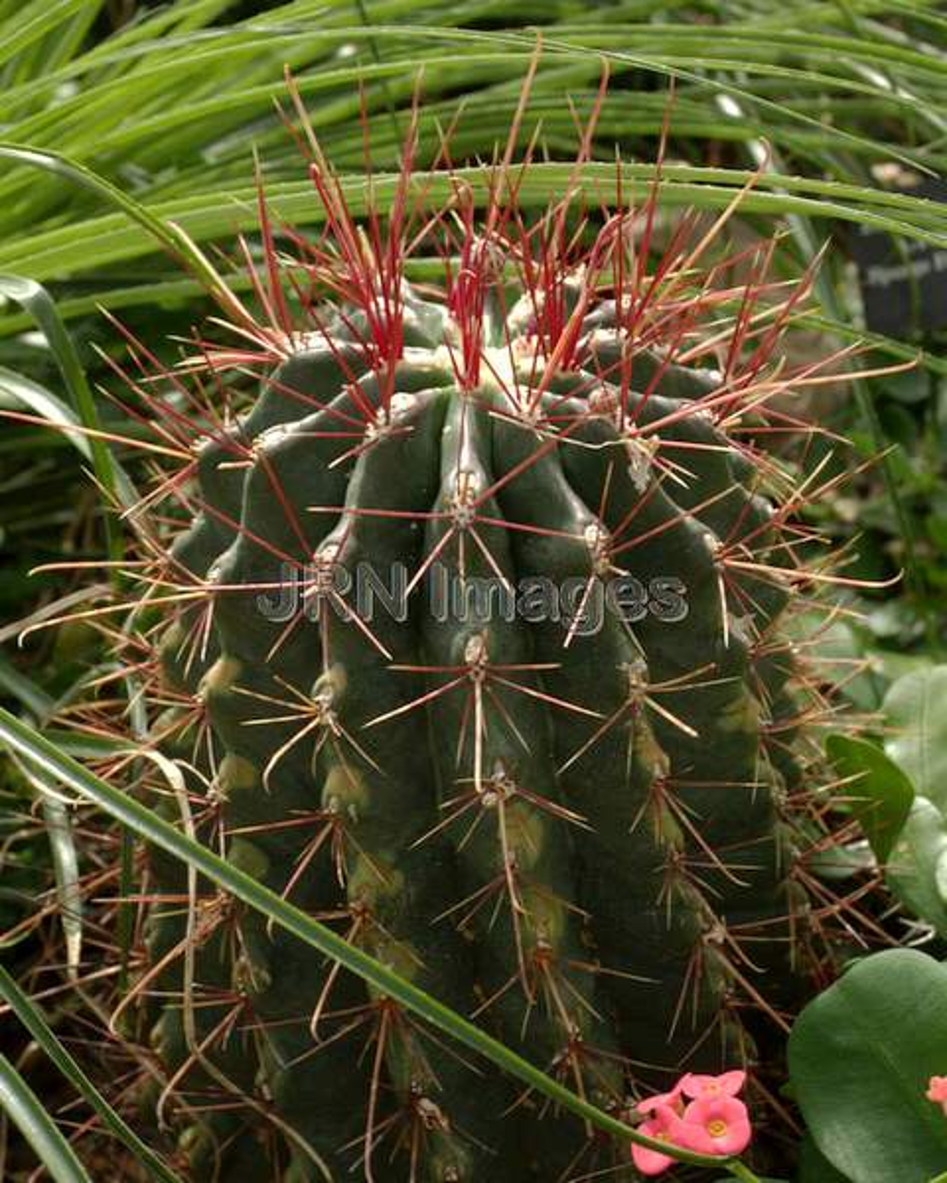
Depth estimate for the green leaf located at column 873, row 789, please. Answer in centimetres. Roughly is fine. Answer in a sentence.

In this image, the depth of the green leaf located at column 873, row 789 is roughly 74 cm.

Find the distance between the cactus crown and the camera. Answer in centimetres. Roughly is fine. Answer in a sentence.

The distance between the lens and the cactus crown is 63 cm.

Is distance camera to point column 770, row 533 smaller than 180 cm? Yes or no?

Yes.

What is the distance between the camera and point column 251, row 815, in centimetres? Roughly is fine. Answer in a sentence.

Point column 251, row 815 has a depth from the camera of 67 cm.

